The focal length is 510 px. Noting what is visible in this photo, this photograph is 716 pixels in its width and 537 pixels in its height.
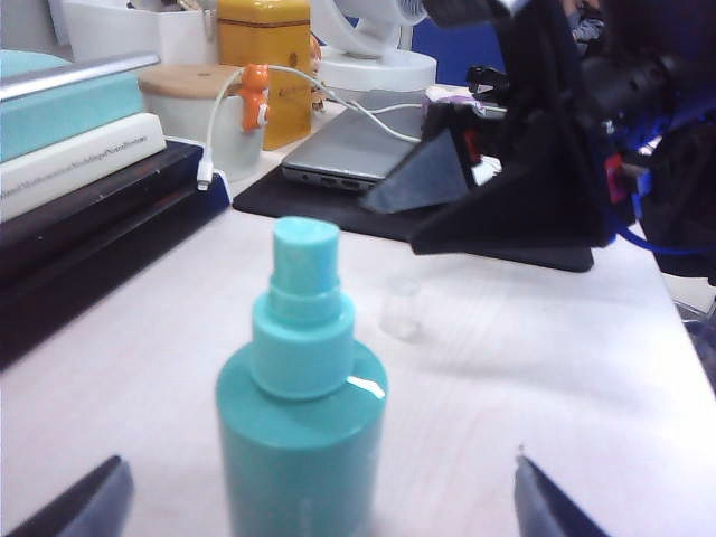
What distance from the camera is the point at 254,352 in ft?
0.421

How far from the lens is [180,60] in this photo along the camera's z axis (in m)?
0.470

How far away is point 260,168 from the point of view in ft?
1.501

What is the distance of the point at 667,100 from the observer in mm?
258

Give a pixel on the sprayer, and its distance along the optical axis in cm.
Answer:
(303, 415), 12.7 cm

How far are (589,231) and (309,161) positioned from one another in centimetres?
24.6

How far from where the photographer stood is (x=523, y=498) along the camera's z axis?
0.091 metres

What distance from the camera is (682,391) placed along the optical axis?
0.244 metres

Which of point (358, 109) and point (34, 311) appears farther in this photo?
point (358, 109)

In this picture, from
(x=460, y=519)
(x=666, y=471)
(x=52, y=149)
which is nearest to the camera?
(x=460, y=519)

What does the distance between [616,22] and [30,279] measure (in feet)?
1.039

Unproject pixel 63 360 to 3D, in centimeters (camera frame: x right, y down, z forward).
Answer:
(-13.9, 4.2, 23.3)

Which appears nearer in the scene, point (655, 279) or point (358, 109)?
point (655, 279)

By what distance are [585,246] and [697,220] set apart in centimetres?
101.4

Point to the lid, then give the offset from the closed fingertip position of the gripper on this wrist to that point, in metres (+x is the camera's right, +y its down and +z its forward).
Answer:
(399, 310), offset (0.027, -0.015, 0.190)

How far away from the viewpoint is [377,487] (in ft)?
0.618

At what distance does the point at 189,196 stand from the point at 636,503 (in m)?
0.300

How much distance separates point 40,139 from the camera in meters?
0.275

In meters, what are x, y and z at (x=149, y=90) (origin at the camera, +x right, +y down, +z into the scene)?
(-0.158, -0.131, 0.371)
